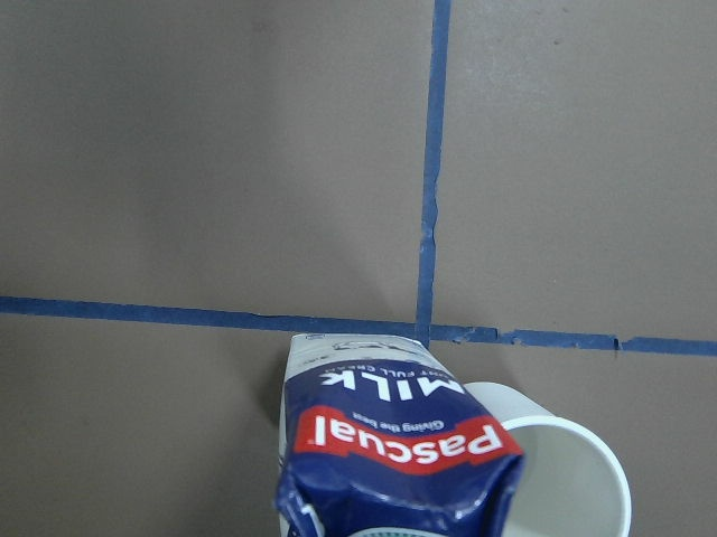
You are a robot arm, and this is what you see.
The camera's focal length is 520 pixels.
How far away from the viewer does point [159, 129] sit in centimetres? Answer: approximately 30.6 cm
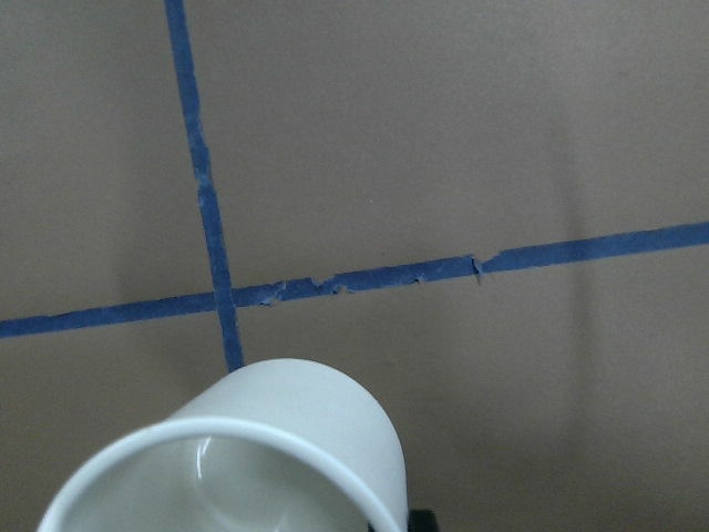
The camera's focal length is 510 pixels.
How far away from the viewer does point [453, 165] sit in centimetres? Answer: approximately 23.9 cm
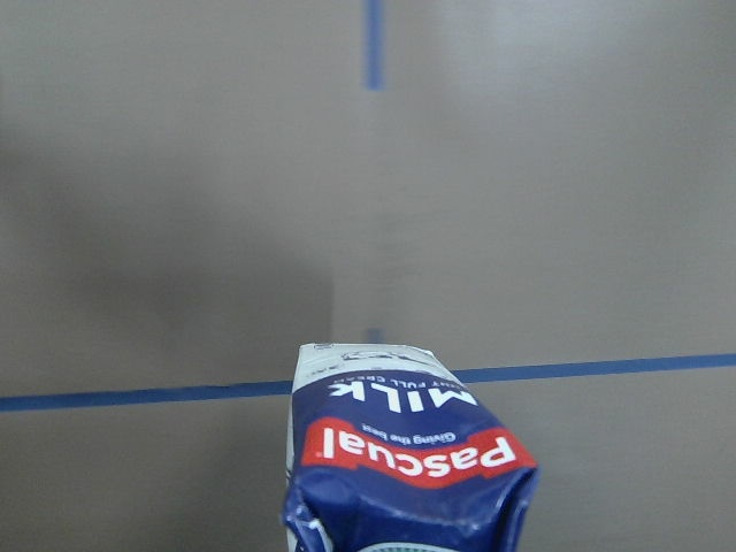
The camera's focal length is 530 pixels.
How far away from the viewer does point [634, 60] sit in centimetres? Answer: approximately 40.0 cm
